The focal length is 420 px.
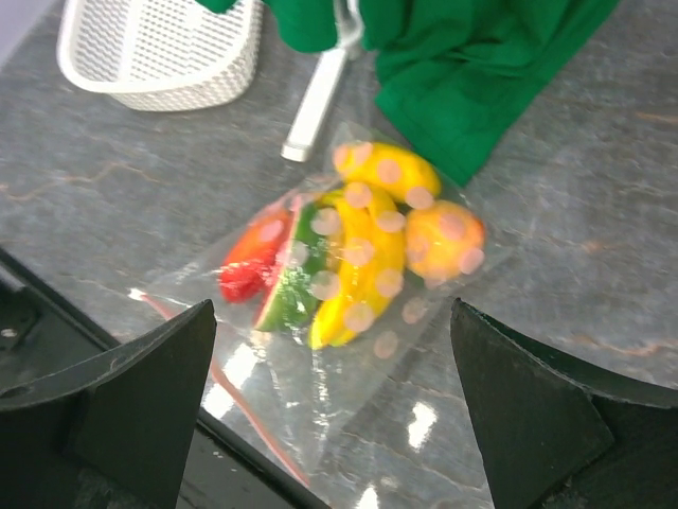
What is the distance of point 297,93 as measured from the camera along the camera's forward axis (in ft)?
1.750

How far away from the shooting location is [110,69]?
1.821 ft

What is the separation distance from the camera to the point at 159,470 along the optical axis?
0.336ft

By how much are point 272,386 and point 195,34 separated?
19.25 inches

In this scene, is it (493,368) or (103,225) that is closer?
(493,368)

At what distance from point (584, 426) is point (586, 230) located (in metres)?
0.436

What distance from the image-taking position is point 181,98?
50.0 centimetres

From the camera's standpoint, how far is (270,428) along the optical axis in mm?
401

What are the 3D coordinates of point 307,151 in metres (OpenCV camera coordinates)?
(-0.034, -0.123, 0.489)

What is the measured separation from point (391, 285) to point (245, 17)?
13.69 inches

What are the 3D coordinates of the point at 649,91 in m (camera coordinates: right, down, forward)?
(0.358, -0.187, 0.469)

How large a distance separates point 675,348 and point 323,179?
38.4 cm

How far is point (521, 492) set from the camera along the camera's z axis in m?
0.094

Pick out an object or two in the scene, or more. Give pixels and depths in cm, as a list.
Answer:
- zipper [252,417]: 39.7 cm
- bag [318,414]: 39.3 cm

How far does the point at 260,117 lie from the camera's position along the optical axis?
1.746 ft

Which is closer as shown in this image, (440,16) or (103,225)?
(440,16)

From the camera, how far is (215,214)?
0.506 meters
